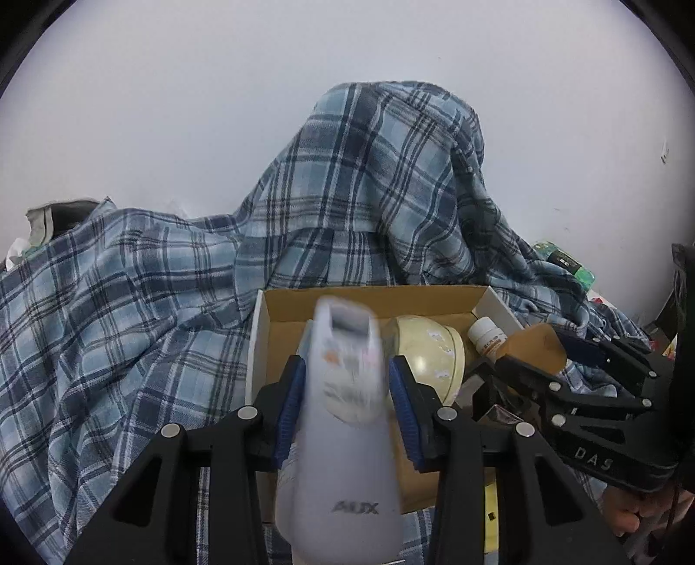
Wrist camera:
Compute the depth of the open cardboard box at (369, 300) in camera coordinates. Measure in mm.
250 mm
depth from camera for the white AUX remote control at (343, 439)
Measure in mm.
95 mm
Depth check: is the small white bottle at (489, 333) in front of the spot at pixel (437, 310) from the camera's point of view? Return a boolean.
true
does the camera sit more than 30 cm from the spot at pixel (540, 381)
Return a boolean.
false
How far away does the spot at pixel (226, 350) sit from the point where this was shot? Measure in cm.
20.3 cm
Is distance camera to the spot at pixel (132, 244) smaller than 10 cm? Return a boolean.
false
